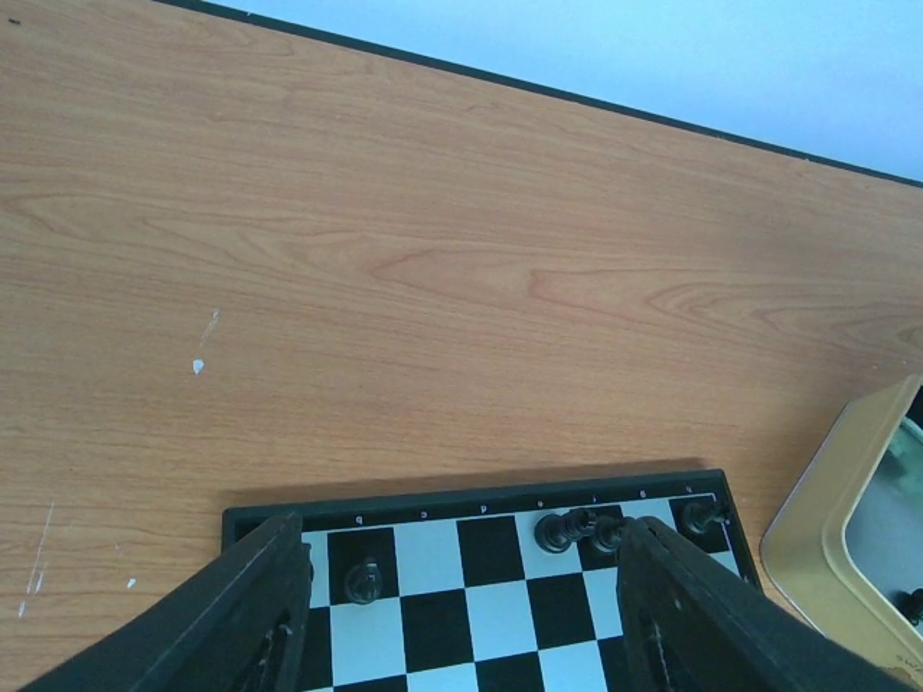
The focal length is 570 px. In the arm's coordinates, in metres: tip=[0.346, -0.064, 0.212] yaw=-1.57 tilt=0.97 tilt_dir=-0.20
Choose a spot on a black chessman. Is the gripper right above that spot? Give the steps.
Black chessman: pixel (555, 529)
Spot straight below the gripper: (349, 621)
Error right in the image ~ 0.097 m
Error up in the image ~ 0.043 m
Image right, in the arm's axes = (cos(yaw), sin(yaw)) = (cos(-1.57), sin(-1.57)) = (0.001, -1.000)
Image up, in the arm's axes = (-sin(yaw), cos(yaw)) = (1.000, 0.001)
Move = error right * image right + error up * image up = 0.097 * (0.001, -1.000) + 0.043 * (1.000, 0.001) = (0.043, -0.097) m
Goal = tip + move = (0.346, -0.064) + (0.043, -0.097) = (0.389, -0.161) m
Length of the move = sqrt(0.043**2 + (-0.097)**2) = 0.106 m
Lined up (within 0.02 m)? 0.106 >= 0.02, so no
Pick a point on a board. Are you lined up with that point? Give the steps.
Board: pixel (479, 611)
Spot straight below the gripper: (349, 621)
Error right in the image ~ 0.060 m
Error up in the image ~ 0.006 m
Image right, in the arm's axes = (cos(yaw), sin(yaw)) = (cos(-1.57), sin(-1.57)) = (0.001, -1.000)
Image up, in the arm's axes = (-sin(yaw), cos(yaw)) = (1.000, 0.001)
Move = error right * image right + error up * image up = 0.060 * (0.001, -1.000) + 0.006 * (1.000, 0.001) = (0.006, -0.060) m
Goal = tip + move = (0.346, -0.064) + (0.006, -0.060) = (0.352, -0.124) m
Length of the move = sqrt(0.006**2 + (-0.060)**2) = 0.060 m
Lined up (within 0.02 m)? 0.060 >= 0.02, so no
